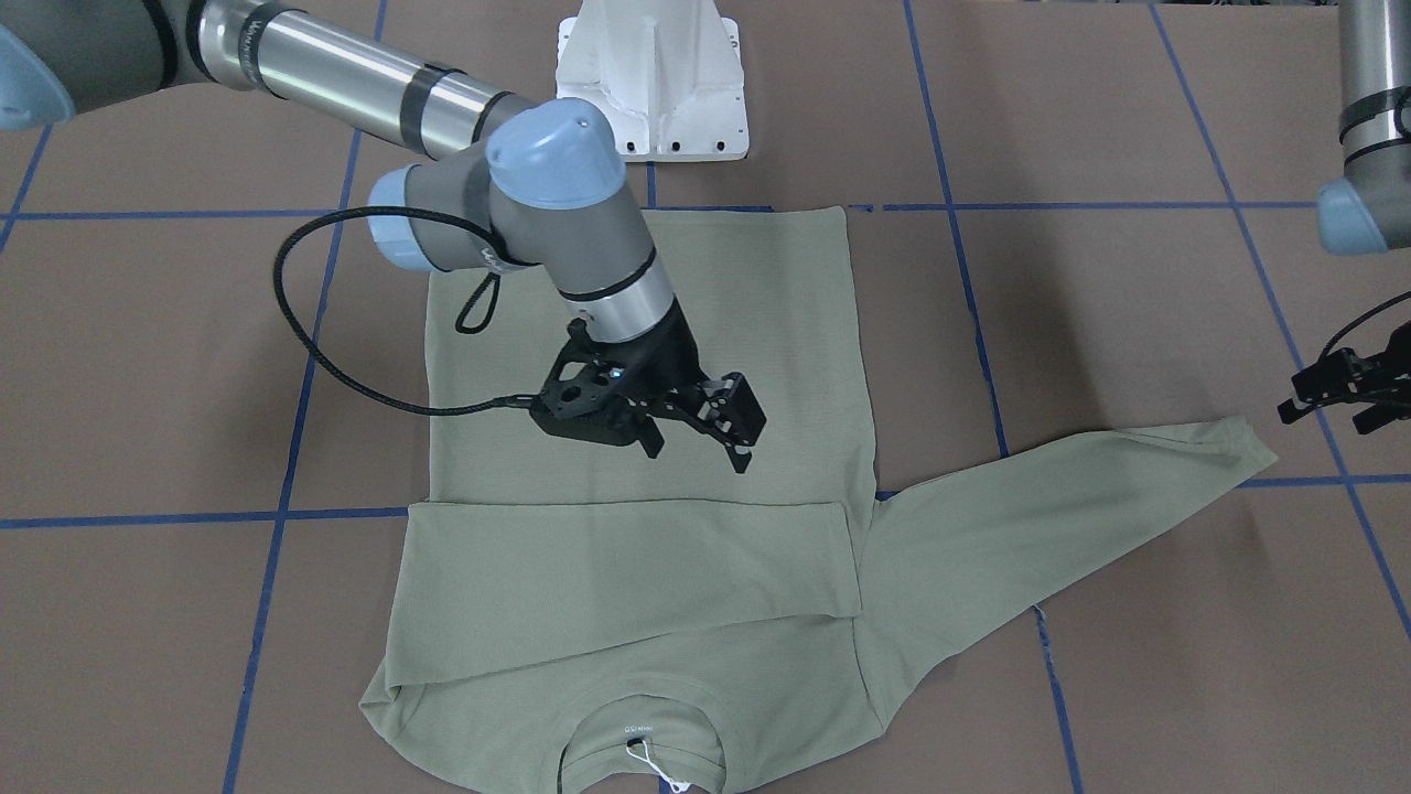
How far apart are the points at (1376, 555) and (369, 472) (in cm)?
111.7
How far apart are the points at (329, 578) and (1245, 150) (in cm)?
130.9
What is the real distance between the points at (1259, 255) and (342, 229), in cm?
119.7
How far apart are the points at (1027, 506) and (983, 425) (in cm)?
10.5
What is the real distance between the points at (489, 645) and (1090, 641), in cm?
61.4
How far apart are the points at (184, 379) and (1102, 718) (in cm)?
105.4
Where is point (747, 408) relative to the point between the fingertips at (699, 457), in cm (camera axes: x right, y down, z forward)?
3.9, -4.4, -8.5
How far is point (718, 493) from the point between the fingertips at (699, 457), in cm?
16.8
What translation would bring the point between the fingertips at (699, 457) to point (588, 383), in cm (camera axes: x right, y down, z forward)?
-7.6, -6.2, -14.7
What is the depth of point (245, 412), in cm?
85.2
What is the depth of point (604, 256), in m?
0.49
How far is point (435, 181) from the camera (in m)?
0.51
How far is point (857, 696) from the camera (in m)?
0.75
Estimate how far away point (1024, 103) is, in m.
1.12
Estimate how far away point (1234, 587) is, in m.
0.82
